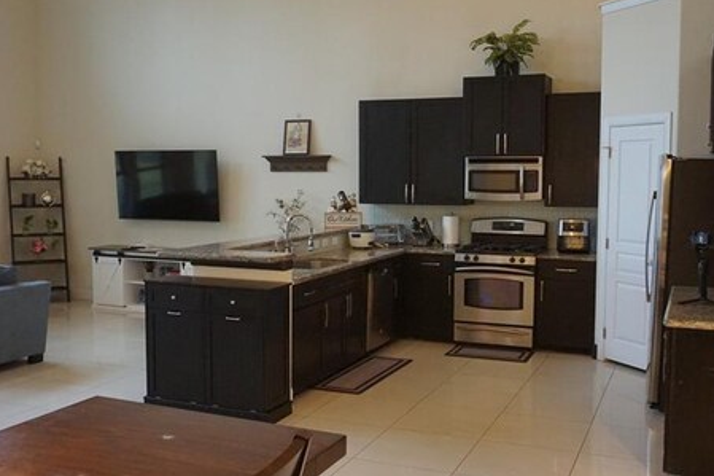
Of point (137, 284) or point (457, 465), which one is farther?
point (137, 284)

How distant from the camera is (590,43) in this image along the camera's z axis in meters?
7.16

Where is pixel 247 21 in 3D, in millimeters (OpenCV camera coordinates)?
(-1278, -2524, 8786)

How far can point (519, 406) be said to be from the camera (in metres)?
5.30

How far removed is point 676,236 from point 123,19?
286 inches

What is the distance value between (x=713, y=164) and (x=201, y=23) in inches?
245

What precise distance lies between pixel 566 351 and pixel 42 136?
7403mm

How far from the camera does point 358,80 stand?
322 inches

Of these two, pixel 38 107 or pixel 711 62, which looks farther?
pixel 38 107

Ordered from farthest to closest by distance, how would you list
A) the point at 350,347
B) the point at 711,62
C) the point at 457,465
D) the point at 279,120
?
the point at 279,120 → the point at 350,347 → the point at 711,62 → the point at 457,465

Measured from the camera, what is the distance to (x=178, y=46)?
9.21 metres

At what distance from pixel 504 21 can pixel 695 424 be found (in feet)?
15.7

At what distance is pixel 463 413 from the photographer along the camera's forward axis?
517cm

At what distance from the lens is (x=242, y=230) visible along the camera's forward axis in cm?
899

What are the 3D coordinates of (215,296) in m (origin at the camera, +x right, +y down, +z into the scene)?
(-0.93, 0.39, 4.98)

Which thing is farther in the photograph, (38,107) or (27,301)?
(38,107)

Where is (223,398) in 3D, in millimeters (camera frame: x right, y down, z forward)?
(-883, 1062, 5003)

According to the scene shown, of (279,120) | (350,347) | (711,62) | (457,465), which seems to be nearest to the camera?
(457,465)

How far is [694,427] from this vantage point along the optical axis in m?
3.87

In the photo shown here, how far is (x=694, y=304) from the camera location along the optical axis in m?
4.29

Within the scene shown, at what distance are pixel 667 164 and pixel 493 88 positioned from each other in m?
2.26

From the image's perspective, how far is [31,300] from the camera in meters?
6.57

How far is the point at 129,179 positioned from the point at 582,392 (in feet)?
20.5
